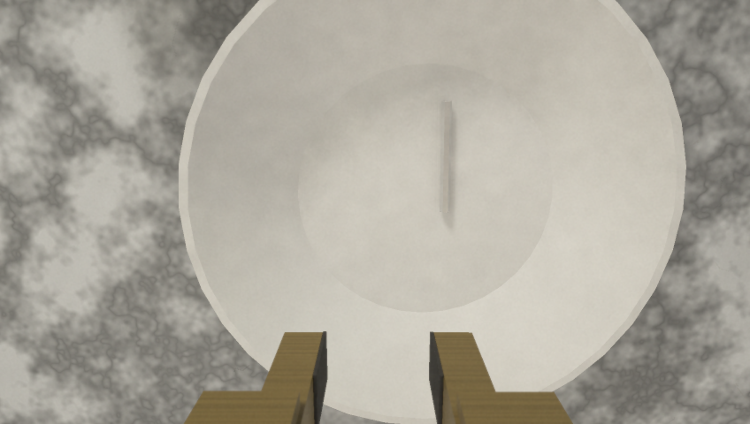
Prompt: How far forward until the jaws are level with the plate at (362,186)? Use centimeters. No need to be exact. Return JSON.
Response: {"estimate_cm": 5}

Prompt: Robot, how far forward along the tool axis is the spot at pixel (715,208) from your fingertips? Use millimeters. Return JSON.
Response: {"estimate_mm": 52}

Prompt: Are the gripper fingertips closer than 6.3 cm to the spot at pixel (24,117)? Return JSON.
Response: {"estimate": false}

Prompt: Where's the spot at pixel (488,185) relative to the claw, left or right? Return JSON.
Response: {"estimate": "right"}

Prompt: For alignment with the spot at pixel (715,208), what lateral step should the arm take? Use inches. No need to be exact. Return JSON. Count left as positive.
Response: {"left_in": -5}

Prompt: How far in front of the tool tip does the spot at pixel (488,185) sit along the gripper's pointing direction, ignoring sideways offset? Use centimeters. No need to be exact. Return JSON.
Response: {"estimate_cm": 5}

